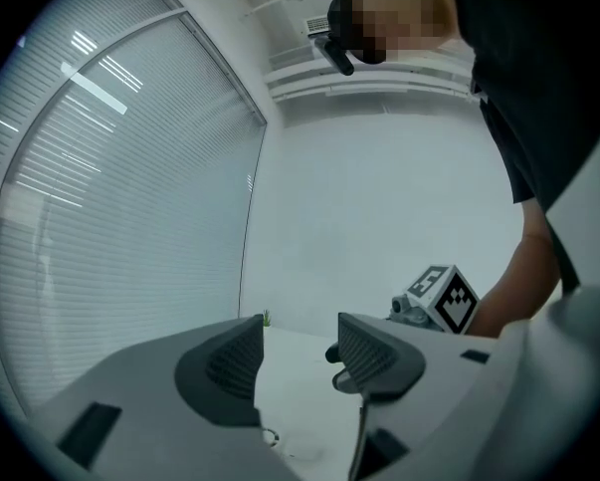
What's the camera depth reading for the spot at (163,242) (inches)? 18.0
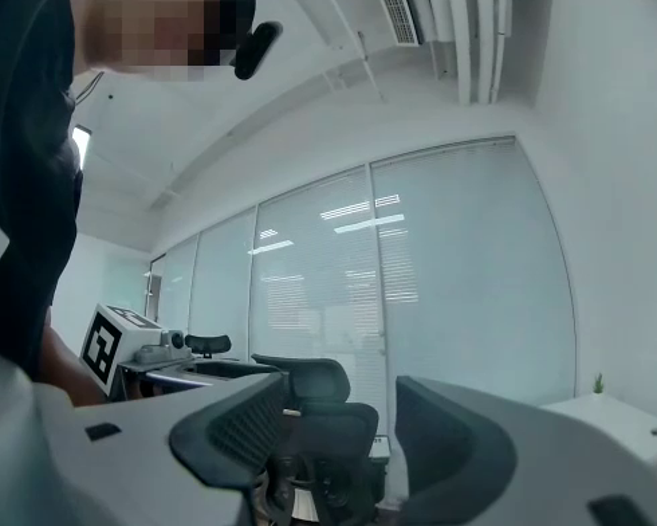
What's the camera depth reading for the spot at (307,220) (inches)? 60.1
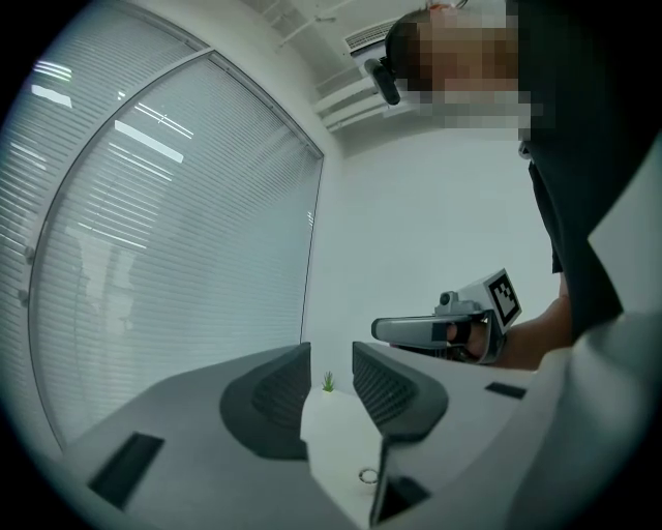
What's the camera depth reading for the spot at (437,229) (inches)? 29.9
